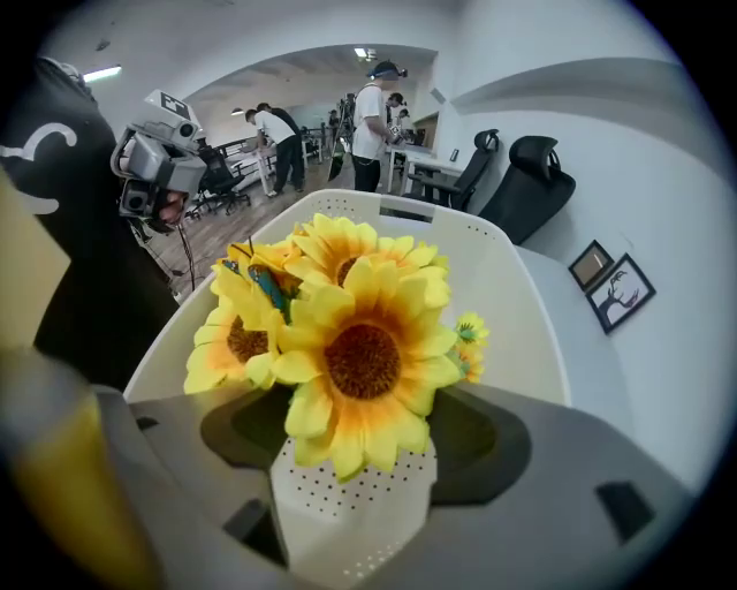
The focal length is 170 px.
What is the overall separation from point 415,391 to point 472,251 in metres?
0.20

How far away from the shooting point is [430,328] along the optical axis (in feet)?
0.24

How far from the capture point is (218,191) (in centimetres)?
198.2

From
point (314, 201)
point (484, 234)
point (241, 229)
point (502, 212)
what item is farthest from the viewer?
point (241, 229)

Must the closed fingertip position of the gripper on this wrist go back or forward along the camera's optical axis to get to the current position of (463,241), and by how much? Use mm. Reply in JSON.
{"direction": "forward", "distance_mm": 87}

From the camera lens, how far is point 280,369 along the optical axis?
0.06 m

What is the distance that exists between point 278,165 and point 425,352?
3307 millimetres

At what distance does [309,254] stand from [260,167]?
11.912 feet

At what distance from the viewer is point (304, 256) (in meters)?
0.08

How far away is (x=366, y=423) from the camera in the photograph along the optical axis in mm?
63

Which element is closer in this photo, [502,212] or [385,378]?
[385,378]

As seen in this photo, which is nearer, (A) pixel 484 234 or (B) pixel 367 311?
(B) pixel 367 311

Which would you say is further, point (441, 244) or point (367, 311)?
point (441, 244)

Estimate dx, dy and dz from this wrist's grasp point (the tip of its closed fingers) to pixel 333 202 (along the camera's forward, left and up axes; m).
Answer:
(0.102, 0.029, 0.171)

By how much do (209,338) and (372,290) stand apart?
9.3 centimetres

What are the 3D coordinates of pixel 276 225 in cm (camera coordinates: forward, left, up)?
(16.7, 8.9, 7.2)

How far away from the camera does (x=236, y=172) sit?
2.12 m

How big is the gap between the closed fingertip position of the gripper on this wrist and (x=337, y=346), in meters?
0.04

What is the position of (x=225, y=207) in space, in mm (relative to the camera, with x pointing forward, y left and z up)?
(2351, 2318, 1467)

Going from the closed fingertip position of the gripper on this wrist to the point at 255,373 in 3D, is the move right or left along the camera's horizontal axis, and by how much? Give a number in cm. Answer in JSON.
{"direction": "left", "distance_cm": 3.5}

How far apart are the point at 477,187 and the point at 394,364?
60.19 inches

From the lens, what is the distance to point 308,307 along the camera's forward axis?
0.217 ft

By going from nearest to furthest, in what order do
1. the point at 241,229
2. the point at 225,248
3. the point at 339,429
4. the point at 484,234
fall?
1. the point at 339,429
2. the point at 484,234
3. the point at 225,248
4. the point at 241,229

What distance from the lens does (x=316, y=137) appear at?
3.43 meters

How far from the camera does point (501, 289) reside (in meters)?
0.15

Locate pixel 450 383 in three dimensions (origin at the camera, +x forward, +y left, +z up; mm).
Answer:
(62, -37, -36)

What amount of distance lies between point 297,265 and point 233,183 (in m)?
3.16
